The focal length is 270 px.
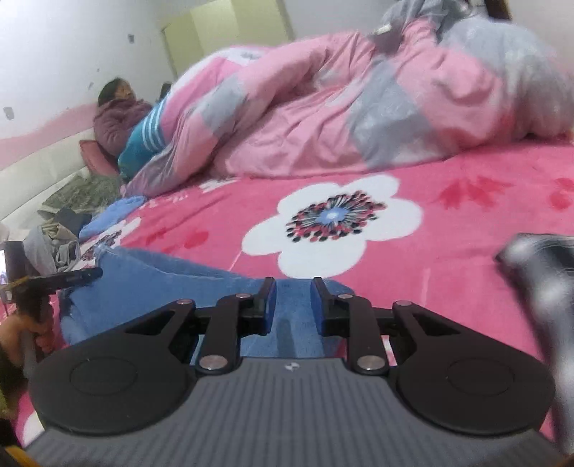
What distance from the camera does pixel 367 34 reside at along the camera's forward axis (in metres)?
0.60

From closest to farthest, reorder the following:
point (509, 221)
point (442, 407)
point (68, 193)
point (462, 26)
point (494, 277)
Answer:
point (442, 407), point (494, 277), point (509, 221), point (462, 26), point (68, 193)

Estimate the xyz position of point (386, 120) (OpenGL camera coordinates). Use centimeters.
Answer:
(16.9, 18.1, -43.3)

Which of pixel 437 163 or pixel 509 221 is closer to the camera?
pixel 509 221

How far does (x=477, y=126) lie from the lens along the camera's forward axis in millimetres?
377

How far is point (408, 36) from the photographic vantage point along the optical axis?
1.692 feet

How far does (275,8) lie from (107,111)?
147.0 cm

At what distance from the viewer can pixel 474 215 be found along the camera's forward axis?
26.6 centimetres

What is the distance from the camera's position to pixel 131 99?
1162mm

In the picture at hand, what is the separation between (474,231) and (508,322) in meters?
0.13

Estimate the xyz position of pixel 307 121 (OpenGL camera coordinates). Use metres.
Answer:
(0.033, 0.217, -0.551)

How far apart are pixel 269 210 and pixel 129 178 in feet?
2.77

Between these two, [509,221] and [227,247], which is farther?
[227,247]

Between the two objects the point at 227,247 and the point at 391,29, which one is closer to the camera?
the point at 227,247

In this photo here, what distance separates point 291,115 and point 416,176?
0.34 meters

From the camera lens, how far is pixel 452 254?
0.22 metres

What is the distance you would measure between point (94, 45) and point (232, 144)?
1.59 meters

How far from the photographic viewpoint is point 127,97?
115.2 centimetres

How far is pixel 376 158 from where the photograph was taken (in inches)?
17.81

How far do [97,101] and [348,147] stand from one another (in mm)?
1577

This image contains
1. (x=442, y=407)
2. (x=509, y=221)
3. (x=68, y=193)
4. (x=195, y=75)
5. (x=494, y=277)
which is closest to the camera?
(x=442, y=407)

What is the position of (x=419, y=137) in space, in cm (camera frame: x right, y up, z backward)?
(21.9, 14.8, -41.1)

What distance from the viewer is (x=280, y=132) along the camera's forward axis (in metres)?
0.59
